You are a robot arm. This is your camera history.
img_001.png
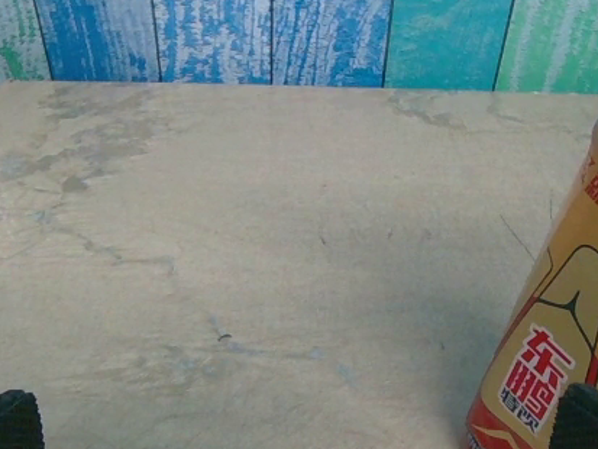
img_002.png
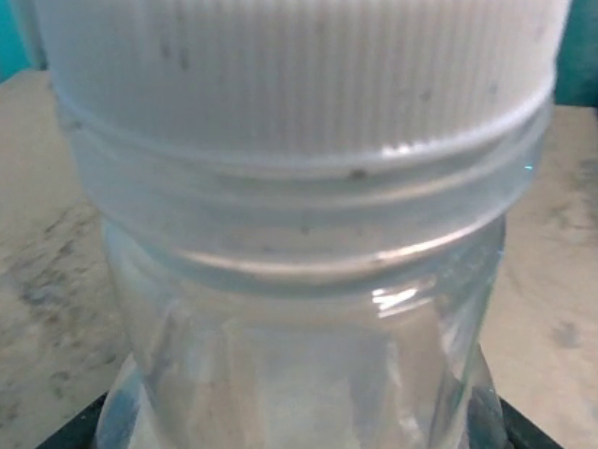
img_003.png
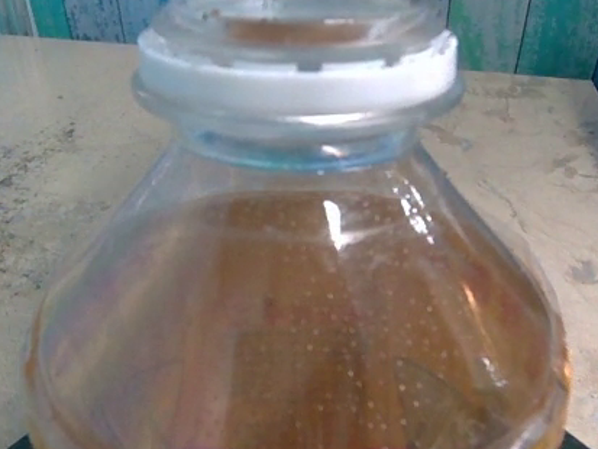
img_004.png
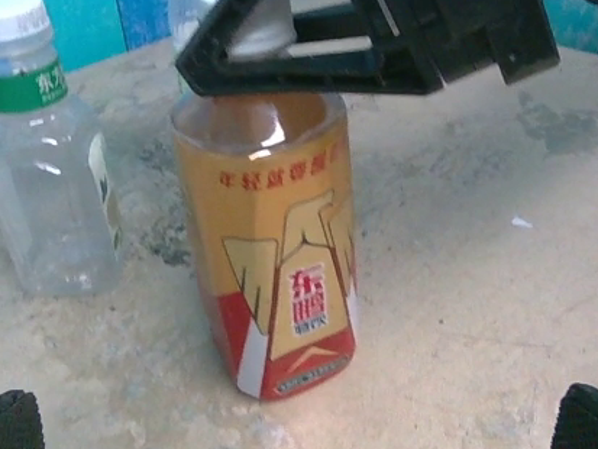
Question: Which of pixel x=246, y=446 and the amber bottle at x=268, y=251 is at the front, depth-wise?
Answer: the amber bottle at x=268, y=251

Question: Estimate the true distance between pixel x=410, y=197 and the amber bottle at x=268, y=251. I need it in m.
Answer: approximately 0.214 meters

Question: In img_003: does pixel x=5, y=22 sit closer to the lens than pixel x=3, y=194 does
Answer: no

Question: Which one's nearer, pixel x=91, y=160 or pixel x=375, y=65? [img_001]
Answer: pixel x=91, y=160

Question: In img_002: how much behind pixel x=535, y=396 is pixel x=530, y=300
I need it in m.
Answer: approximately 0.058 meters

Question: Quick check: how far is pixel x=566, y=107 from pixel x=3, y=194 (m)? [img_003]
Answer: approximately 0.457 meters

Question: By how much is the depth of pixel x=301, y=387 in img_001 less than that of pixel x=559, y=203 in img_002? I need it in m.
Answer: 0.228 meters

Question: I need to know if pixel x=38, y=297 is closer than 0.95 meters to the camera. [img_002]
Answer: yes

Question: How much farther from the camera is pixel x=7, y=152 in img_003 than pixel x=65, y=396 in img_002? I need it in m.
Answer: 0.086 meters

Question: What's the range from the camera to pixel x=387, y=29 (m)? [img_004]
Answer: approximately 0.158 meters

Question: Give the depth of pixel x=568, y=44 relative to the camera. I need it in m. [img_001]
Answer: approximately 0.463 meters

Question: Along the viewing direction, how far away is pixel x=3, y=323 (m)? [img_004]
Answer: approximately 0.313 meters

